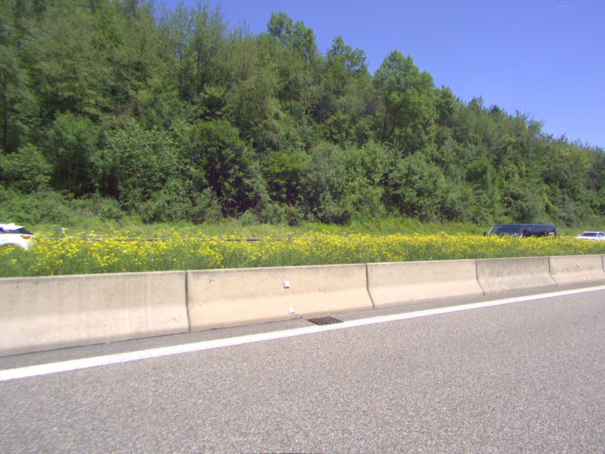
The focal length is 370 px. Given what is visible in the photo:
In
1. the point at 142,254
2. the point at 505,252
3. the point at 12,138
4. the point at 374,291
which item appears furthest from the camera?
the point at 12,138

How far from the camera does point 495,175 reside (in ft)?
193

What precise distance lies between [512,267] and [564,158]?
85308 millimetres

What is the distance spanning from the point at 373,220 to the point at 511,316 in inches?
1414

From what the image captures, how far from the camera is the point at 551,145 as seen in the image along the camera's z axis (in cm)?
7912

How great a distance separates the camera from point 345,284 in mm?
7023

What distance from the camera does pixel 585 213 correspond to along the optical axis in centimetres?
8079

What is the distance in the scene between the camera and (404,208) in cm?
5245

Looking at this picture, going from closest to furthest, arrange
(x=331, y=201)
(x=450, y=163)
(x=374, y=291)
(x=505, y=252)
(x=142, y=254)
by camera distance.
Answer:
1. (x=142, y=254)
2. (x=374, y=291)
3. (x=505, y=252)
4. (x=331, y=201)
5. (x=450, y=163)

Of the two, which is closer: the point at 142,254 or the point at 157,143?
the point at 142,254

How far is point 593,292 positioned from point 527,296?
2.24m

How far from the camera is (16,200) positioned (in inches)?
1036

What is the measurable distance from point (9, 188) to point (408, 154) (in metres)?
40.5

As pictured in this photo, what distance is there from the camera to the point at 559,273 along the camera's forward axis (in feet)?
37.3

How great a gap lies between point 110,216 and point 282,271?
88.3ft

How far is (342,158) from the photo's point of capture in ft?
146

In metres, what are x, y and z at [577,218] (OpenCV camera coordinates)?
(53.71, -1.67, 74.61)

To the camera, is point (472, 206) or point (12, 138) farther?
point (472, 206)

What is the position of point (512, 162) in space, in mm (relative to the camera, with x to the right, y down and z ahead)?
(43986, -13076, 79816)

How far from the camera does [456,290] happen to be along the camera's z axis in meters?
8.57

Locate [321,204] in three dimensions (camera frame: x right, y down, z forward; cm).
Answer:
(191, -221, 3825)

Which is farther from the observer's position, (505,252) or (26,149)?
(26,149)

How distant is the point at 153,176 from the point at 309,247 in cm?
2841
